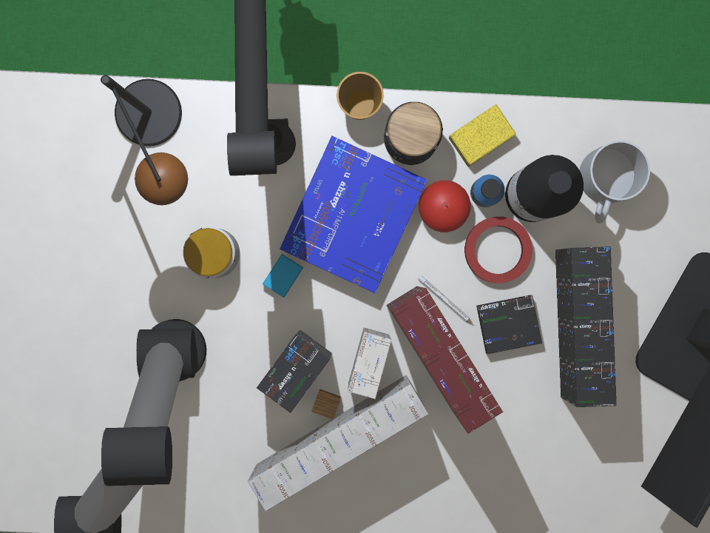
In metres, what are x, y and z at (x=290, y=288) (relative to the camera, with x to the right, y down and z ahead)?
(-0.103, 0.035, 2.247)

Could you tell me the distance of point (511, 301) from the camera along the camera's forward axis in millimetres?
2219

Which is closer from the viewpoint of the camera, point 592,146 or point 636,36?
point 592,146

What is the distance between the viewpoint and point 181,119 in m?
2.250

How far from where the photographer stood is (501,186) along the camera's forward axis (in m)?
2.169

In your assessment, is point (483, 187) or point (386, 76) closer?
point (483, 187)

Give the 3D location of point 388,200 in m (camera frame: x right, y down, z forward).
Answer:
(0.052, -0.103, 2.188)

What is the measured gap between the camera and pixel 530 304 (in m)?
2.219

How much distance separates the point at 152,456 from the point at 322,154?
25.63 inches

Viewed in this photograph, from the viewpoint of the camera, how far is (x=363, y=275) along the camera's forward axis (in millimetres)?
2188

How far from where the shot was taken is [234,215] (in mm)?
2250

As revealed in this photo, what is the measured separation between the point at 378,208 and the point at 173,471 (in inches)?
20.96

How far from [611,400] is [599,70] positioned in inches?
48.38

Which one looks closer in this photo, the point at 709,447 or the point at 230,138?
the point at 230,138

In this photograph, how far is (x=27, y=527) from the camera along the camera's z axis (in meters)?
2.248

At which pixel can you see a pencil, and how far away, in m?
[445, 299], 2.240 m

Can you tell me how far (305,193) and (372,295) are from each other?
0.656 ft

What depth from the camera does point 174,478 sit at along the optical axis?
2248 mm
